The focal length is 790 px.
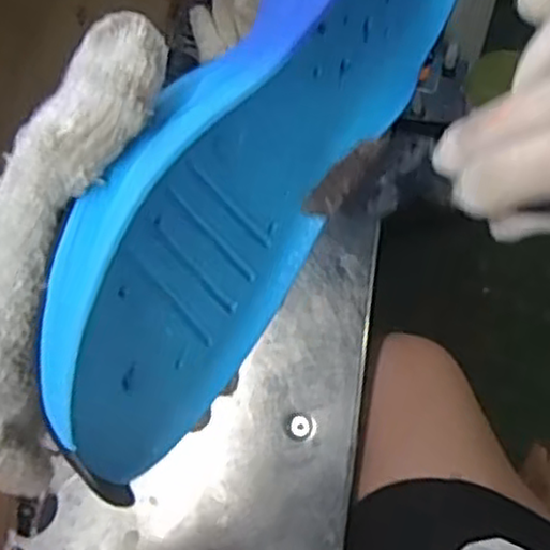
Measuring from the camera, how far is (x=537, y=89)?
0.816 ft

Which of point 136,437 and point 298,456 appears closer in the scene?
point 136,437

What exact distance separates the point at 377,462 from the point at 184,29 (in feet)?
1.278

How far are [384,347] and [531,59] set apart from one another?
0.376 m

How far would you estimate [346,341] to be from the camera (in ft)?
1.812

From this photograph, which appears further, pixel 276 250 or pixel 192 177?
pixel 276 250

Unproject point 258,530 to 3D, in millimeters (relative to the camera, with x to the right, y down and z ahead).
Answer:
(-9, 156, 500)

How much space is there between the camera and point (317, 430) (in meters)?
0.527

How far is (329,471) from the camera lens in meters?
0.517

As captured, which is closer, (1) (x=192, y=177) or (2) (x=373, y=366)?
(1) (x=192, y=177)

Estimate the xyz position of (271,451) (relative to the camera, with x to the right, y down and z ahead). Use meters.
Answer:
(-0.001, 0.113, 0.520)

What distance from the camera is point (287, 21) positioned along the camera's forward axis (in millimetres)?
262

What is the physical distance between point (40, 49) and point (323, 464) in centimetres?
30.8

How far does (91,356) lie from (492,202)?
134 millimetres

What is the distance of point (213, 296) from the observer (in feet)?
0.945

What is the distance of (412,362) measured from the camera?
60.2 centimetres

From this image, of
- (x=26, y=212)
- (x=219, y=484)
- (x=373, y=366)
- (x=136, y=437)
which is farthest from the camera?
(x=373, y=366)

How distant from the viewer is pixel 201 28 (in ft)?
2.179

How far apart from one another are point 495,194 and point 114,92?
12.3 cm

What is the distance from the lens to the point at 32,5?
44.4 cm

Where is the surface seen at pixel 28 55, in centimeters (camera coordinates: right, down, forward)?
(-13.5, -12.1, 43.5)

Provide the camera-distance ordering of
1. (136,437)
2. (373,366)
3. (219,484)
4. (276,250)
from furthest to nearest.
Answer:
(373,366)
(219,484)
(276,250)
(136,437)

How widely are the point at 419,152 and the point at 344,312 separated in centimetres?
27.8
